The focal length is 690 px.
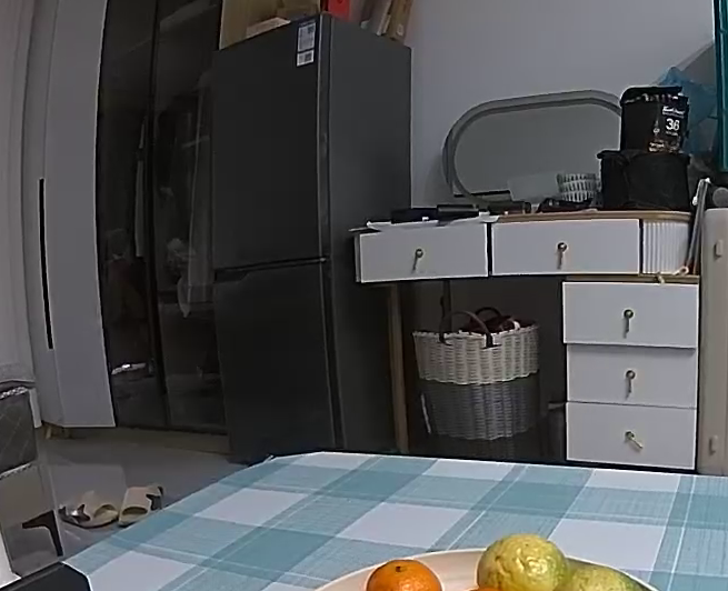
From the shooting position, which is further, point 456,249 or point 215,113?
point 215,113

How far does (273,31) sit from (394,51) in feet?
1.532

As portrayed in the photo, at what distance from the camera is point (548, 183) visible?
228.6cm

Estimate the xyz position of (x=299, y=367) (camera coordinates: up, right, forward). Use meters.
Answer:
(-0.234, -0.220, 2.322)

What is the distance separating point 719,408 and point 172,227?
2248mm

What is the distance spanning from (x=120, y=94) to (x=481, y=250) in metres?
2.050

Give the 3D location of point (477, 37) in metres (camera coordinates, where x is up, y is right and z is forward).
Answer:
(0.999, 0.360, 2.467)

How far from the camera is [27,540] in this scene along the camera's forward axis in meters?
1.722

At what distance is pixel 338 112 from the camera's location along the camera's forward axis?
2283mm

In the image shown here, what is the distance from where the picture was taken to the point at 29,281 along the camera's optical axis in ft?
11.484

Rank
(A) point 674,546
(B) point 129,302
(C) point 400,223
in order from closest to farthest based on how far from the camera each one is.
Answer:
(A) point 674,546 < (C) point 400,223 < (B) point 129,302

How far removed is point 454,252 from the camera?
79.76 inches

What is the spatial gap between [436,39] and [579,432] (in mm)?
1625

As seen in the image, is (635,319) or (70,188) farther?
(70,188)

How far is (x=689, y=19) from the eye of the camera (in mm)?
2037

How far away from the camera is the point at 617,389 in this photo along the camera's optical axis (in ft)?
5.859

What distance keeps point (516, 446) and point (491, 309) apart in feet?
1.458

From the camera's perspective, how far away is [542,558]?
1.064 feet

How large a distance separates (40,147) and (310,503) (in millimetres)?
3501

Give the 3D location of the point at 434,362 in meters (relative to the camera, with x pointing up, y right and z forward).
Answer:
(-0.204, 0.213, 2.055)

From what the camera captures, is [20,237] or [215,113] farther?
[20,237]

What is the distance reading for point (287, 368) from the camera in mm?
2358

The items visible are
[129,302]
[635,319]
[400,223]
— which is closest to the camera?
[635,319]
